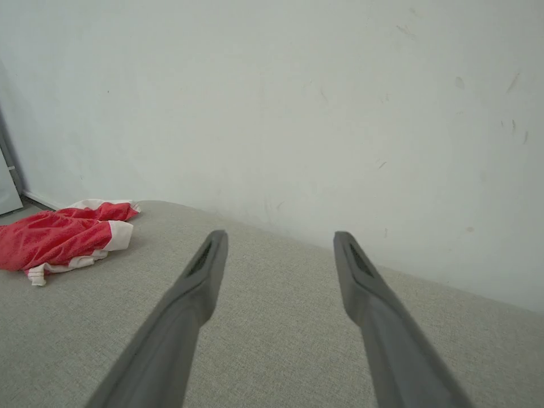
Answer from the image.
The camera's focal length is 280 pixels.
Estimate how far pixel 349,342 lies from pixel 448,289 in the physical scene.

18.3 centimeters

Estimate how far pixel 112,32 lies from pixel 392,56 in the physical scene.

66.9 centimeters

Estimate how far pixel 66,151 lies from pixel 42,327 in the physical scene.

96.2 centimeters

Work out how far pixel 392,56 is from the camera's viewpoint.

38.5 centimeters

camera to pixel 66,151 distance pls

103.5 centimeters

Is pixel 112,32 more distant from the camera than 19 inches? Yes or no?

Yes

